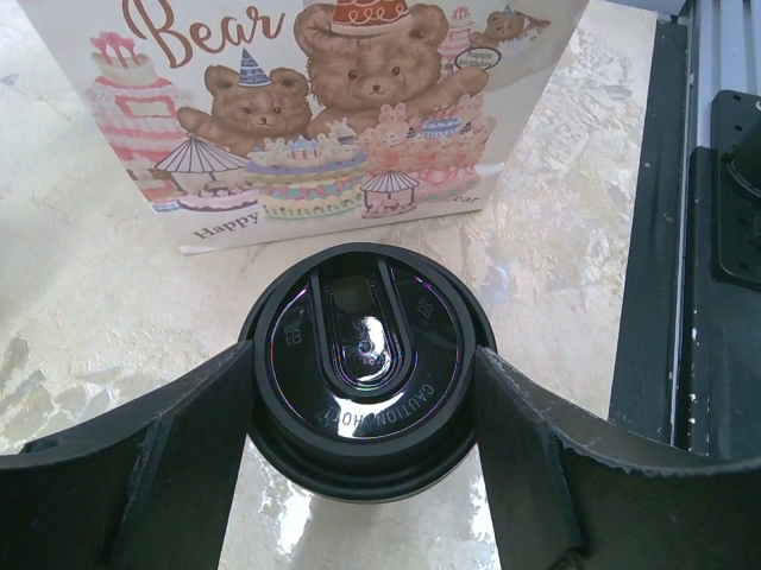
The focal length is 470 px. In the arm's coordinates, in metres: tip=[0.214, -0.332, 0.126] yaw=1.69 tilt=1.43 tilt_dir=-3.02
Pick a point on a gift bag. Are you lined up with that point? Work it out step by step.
Gift bag: pixel (265, 119)
Spot straight below the gripper: (362, 365)
Error right in the picture ≈ -0.048 m
Error up in the picture ≈ 0.122 m
Picture right, in the arm's axes = (cos(yaw), sin(yaw)) = (cos(1.69), sin(1.69)) = (-0.119, 0.993)
Picture up, in the arm's axes = (-sin(yaw), cos(yaw)) = (-0.993, -0.119)
Move = error right × picture right + error up × picture up = -0.048 × (-0.119, 0.993) + 0.122 × (-0.993, -0.119) = (-0.115, -0.062) m
Target = tip + move = (0.214, -0.332) + (-0.115, -0.062) = (0.099, -0.394) m
Length of the move = √((-0.115)² + (-0.062)²) = 0.131 m
Lined up (within 0.02 m)? 0.131 ≥ 0.02, so no
